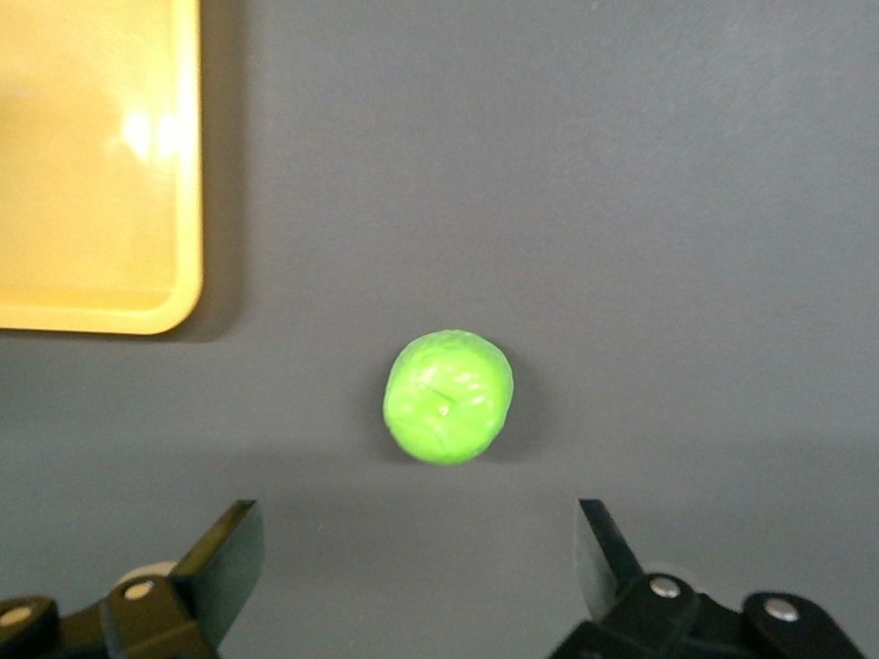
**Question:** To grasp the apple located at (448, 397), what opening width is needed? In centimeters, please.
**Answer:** 6.8

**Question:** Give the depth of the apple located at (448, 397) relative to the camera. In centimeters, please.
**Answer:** 28.0

